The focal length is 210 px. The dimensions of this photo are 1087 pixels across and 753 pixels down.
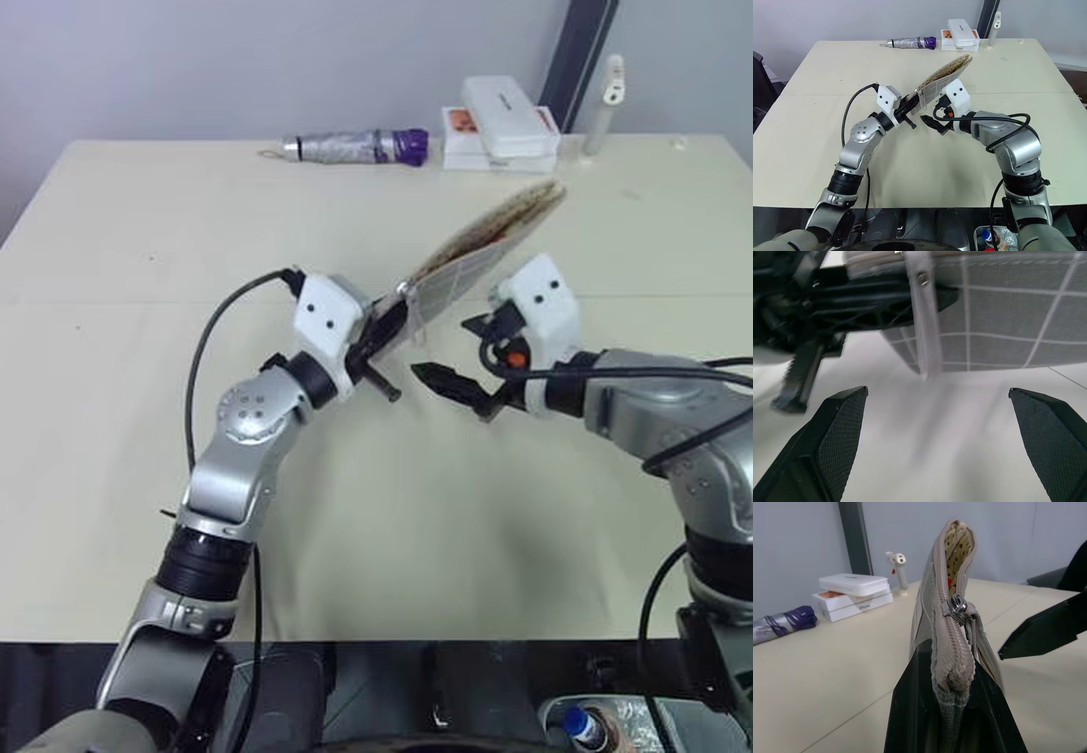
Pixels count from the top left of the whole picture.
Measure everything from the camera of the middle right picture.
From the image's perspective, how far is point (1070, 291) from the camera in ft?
0.351

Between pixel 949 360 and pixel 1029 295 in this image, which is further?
pixel 949 360

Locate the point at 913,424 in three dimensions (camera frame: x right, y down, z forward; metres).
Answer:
(-0.004, 0.045, 0.191)

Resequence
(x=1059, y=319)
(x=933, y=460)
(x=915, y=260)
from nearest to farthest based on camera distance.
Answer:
(x=915, y=260), (x=1059, y=319), (x=933, y=460)

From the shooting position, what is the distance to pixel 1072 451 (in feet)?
0.201

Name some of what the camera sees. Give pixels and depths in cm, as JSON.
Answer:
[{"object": "grid fabric", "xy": [1003, 319], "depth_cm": 12.7}]

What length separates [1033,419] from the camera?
0.082 m

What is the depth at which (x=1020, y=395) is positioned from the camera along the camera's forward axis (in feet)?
0.303

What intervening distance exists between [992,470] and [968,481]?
21 millimetres

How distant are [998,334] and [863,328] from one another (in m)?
0.089

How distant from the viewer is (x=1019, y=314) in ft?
0.404

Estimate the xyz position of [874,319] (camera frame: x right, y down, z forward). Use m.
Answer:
(-0.022, -0.030, 0.107)

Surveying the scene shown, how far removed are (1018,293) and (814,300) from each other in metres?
0.108

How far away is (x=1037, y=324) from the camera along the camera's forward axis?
0.422ft

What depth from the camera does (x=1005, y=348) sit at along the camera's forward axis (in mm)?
153

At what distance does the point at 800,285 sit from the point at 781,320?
20mm

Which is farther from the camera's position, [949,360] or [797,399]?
[949,360]

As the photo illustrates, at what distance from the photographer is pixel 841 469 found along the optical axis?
69 millimetres
